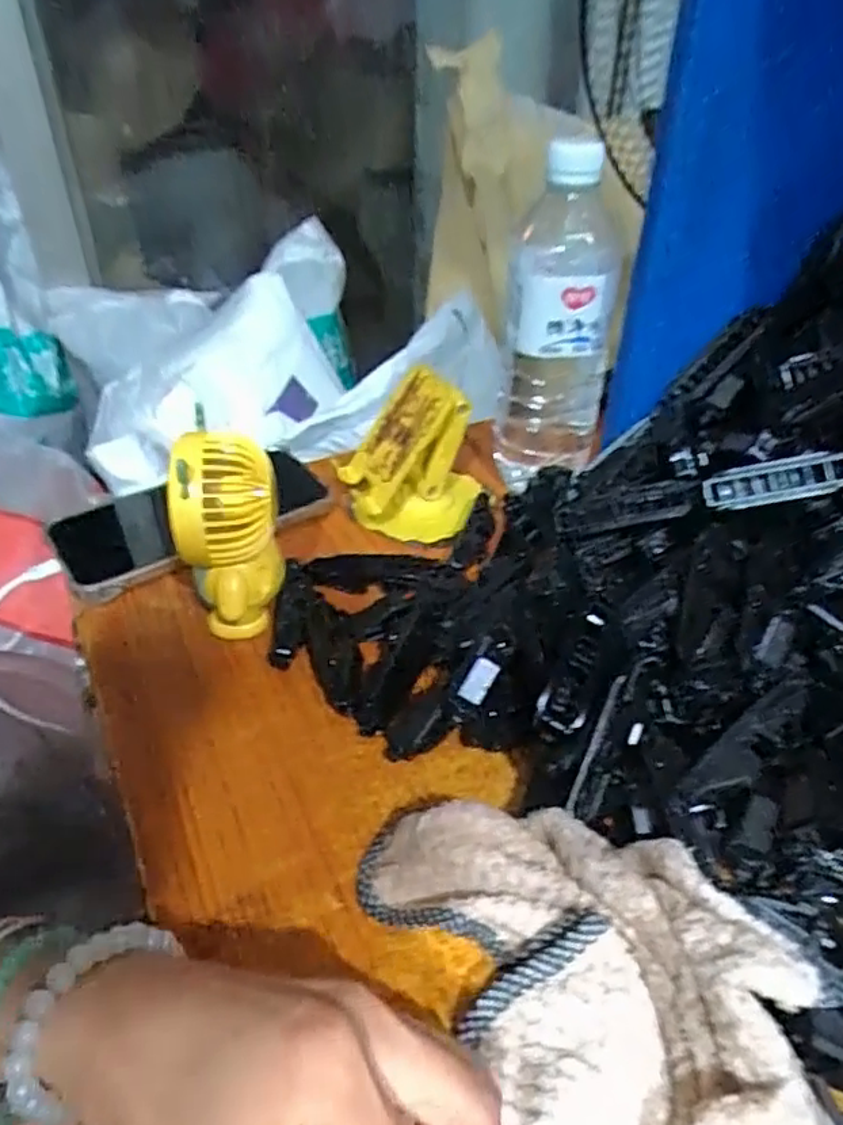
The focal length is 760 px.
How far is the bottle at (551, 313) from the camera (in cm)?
48.7
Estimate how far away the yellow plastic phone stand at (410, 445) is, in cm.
48.4
